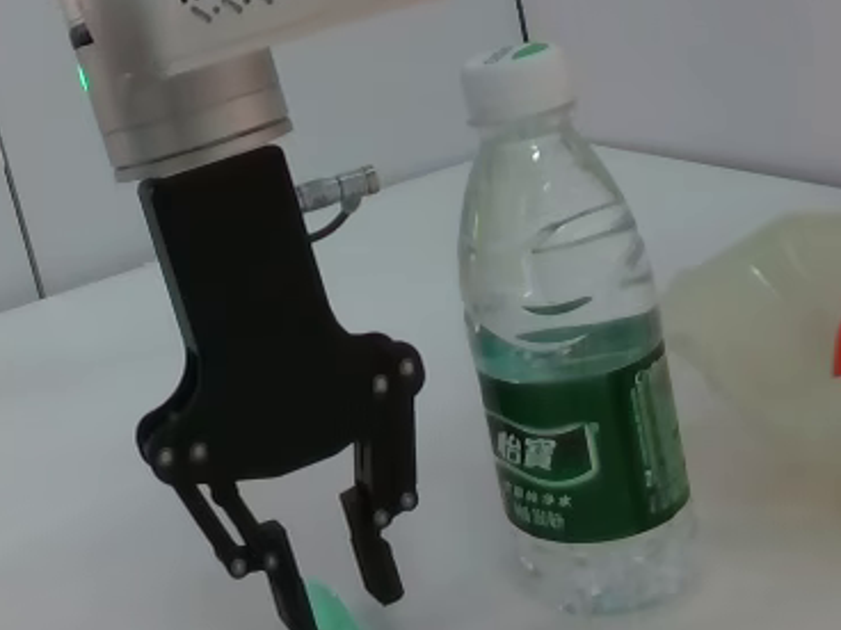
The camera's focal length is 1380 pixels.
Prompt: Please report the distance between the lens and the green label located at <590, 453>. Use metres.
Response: Estimated at 0.418 m.

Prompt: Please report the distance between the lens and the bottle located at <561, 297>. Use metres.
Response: Estimated at 0.416 m.

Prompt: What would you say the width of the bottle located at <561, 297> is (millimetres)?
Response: Something like 57 mm.

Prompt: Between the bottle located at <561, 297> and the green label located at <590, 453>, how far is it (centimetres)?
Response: Approximately 4.8 cm.

